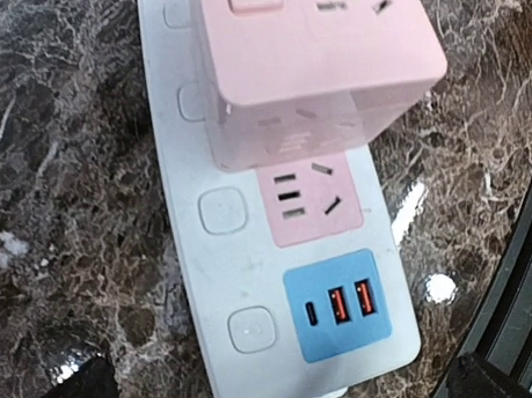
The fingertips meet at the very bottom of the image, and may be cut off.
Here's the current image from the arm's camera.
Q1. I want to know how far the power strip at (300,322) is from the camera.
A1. around 0.13 meters

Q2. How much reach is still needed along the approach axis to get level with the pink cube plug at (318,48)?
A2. around 0.03 meters

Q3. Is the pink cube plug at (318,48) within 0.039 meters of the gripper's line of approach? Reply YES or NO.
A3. NO

